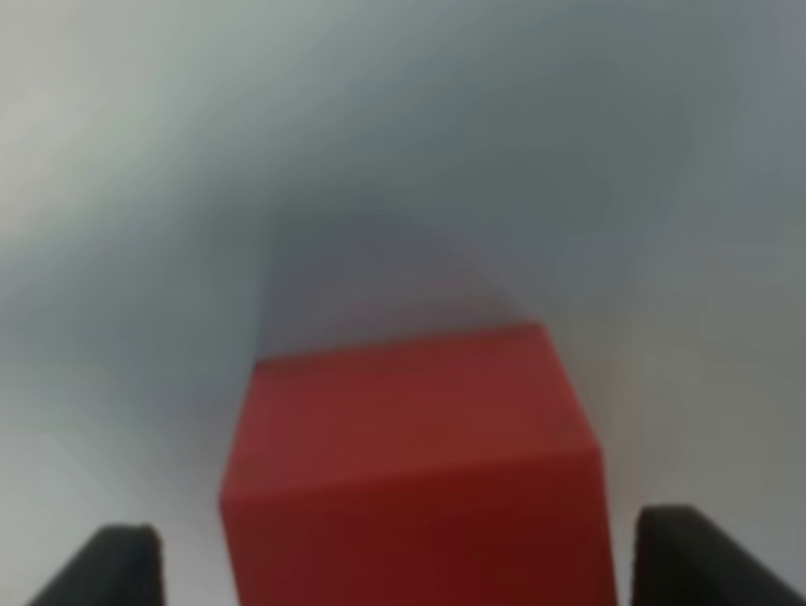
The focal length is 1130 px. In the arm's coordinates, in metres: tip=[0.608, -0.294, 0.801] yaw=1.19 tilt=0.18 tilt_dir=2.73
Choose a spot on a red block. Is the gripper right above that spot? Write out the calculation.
Red block: pixel (416, 530)
Going straight down, the gripper lands at: (372, 561)
Gap right in the picture ≈ 0.004 m
Gap up in the picture ≈ 0.004 m
Picture right, in the arm's axes = (cos(yaw), sin(yaw)) = (cos(1.19), sin(1.19)) = (0.372, 0.928)
Picture up, in the arm's axes = (-sin(yaw), cos(yaw)) = (-0.928, 0.372)
Move = gap right × picture right + gap up × picture up = 0.004 × (0.372, 0.928) + 0.004 × (-0.928, 0.372) = (-0.002, 0.005) m
Target = tip + move = (0.608, -0.294) + (-0.002, 0.005) = (0.606, -0.289) m
Distance to move = √((-0.002)² + 0.005²) = 0.005 m
Lined up (within 0.02 m)? 0.005 < 0.02, so yes
